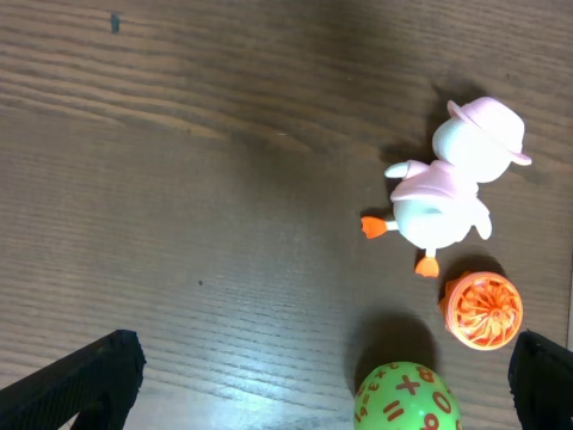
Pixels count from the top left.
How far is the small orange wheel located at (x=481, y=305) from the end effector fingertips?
19.7cm

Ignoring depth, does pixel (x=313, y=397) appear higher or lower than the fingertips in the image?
lower

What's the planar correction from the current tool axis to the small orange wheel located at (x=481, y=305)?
10.9cm right, 9.5cm down

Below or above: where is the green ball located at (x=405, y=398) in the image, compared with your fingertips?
below

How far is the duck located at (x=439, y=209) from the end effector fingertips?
16.2cm

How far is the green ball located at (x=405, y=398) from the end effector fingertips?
15.1cm

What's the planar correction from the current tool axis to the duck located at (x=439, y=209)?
7.3cm right, 2.8cm down

